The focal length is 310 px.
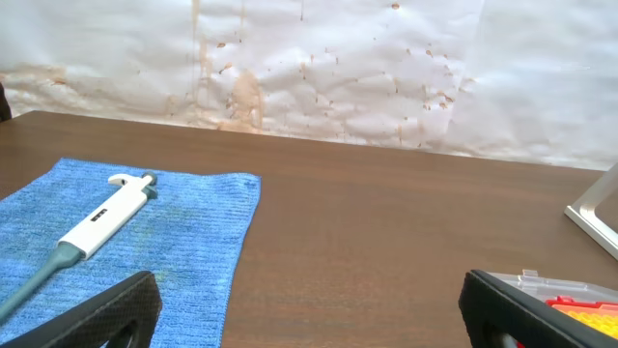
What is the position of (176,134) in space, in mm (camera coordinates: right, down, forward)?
(-231, -74, 574)

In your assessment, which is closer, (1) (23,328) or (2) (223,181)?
(1) (23,328)

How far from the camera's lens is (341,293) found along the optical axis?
1.001 feet

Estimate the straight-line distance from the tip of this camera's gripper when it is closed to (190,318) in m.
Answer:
0.21

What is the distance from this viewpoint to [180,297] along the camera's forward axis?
0.917 ft

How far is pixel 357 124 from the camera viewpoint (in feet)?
1.99

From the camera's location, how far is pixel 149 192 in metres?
0.39

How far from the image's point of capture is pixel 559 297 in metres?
0.29

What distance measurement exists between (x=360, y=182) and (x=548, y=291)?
0.857 feet

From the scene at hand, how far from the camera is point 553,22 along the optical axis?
1.700 ft

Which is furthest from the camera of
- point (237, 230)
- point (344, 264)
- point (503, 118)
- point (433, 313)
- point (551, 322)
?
point (503, 118)

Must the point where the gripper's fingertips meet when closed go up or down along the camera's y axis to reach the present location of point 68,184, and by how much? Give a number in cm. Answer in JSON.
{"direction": "up", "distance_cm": 2.4}

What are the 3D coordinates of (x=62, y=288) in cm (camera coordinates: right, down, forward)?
(-21.3, 10.0, 27.5)

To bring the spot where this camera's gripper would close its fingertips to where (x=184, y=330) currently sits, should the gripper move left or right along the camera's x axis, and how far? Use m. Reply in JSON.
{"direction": "left", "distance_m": 0.096}

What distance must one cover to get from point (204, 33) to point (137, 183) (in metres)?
0.30

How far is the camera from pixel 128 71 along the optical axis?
22.62 inches

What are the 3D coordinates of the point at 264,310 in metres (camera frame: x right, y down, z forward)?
(-0.034, 0.121, 0.280)

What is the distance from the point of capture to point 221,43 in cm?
54.9

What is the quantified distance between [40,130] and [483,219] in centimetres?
73.2

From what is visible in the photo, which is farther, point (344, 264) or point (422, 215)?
point (422, 215)

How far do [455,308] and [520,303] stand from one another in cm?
27.4

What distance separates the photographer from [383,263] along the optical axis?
1.139 ft

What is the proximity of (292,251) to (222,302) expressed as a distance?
95 mm

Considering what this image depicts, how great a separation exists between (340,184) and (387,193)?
0.237ft

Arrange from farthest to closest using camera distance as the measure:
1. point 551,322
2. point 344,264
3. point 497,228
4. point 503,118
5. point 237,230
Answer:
point 503,118
point 497,228
point 237,230
point 344,264
point 551,322

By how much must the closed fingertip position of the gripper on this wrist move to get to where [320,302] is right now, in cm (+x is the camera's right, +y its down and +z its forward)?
(1.7, 8.4, 19.8)

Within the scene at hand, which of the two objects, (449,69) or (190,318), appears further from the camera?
(449,69)
